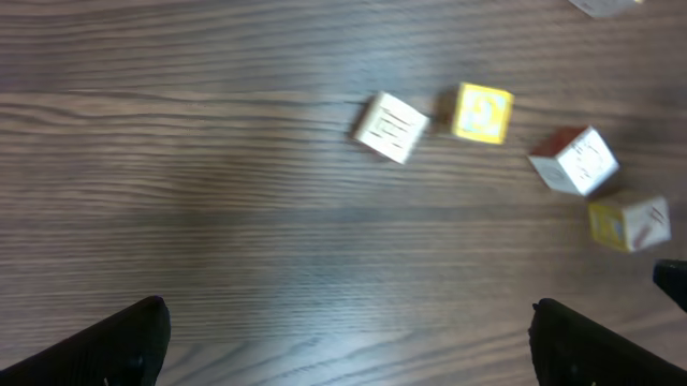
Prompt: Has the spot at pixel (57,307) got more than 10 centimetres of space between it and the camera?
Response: yes

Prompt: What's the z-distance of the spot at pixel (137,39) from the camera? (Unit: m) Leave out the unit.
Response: 0.197

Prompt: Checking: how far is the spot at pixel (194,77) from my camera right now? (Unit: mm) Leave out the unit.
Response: 204

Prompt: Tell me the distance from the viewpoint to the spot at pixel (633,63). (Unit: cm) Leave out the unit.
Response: 23.6

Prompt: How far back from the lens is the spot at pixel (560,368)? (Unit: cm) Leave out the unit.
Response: 8.1

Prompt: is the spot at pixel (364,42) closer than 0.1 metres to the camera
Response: no

